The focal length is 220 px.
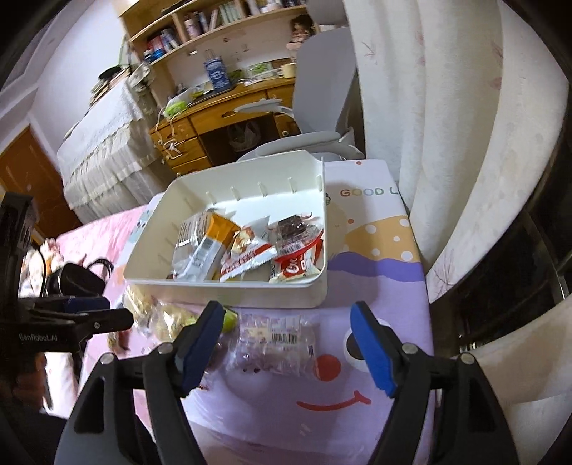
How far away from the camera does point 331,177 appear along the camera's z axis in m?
0.421

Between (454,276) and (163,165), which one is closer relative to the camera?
(454,276)

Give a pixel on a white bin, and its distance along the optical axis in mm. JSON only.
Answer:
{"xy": [279, 295], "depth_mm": 233}

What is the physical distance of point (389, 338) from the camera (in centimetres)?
8.0

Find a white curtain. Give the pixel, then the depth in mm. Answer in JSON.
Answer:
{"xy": [447, 143], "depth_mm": 159}

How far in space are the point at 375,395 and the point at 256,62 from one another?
70.75 inches

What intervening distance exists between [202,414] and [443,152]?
42.4cm

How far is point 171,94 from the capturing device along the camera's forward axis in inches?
47.93

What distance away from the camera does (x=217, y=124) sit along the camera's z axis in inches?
42.81

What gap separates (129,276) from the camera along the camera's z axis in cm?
28.6

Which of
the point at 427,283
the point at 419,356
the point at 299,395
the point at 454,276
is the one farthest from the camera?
the point at 427,283

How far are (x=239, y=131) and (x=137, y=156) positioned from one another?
78.1 cm

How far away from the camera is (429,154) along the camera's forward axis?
19.6 centimetres

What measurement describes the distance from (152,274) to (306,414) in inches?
12.92

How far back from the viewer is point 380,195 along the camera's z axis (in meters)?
0.361

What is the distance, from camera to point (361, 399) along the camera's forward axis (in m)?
0.190

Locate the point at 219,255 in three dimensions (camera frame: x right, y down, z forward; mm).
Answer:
(-99, 14, 312)

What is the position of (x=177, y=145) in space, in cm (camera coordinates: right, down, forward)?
(-71.0, -65.0, 118.3)

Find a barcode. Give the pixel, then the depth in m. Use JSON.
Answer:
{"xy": [284, 338], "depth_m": 0.223}
